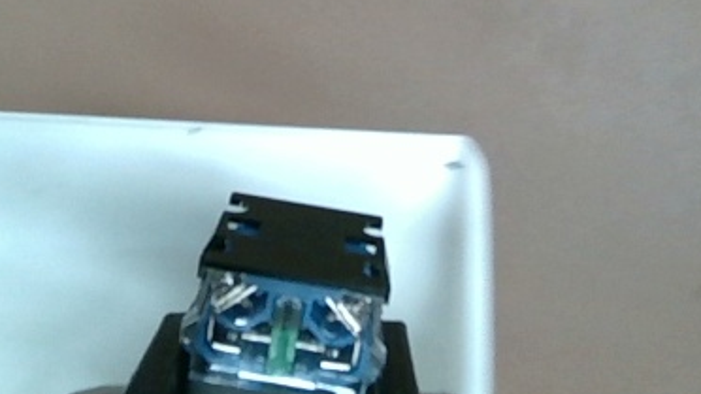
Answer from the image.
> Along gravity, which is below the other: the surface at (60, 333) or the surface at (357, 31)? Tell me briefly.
It's the surface at (357, 31).
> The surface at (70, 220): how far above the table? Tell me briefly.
Its height is 20.3 cm.
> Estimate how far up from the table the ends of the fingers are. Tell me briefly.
The tips are 30.4 cm up.
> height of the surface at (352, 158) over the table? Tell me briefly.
It's 21.3 cm up.
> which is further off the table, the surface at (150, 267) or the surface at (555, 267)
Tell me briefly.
The surface at (150, 267) is higher.
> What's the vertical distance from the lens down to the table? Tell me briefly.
It's 46.7 cm up.
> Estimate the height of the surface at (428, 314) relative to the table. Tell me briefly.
Its height is 21.3 cm.
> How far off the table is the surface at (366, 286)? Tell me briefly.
It's 33.2 cm up.
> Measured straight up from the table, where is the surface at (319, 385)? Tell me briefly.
It's 33.5 cm up.
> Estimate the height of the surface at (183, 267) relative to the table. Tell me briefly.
It's 20.1 cm up.
